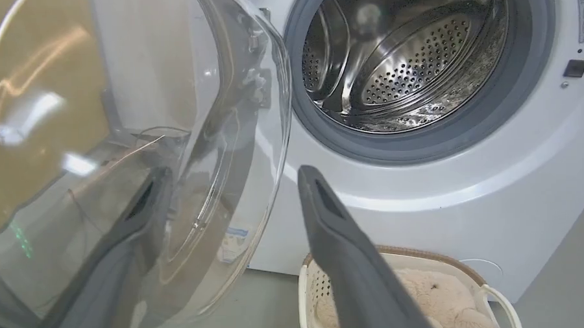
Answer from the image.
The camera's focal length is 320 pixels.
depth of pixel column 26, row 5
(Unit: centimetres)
Looks like 14.4 cm.
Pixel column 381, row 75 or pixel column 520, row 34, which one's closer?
Pixel column 520, row 34 is nearer the lens.
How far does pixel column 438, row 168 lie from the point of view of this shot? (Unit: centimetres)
Roughly 53.6 cm from the viewpoint.
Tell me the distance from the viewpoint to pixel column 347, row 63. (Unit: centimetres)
Its depth is about 82.3 cm.
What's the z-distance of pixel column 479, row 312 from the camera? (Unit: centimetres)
Maybe 52.9 cm.
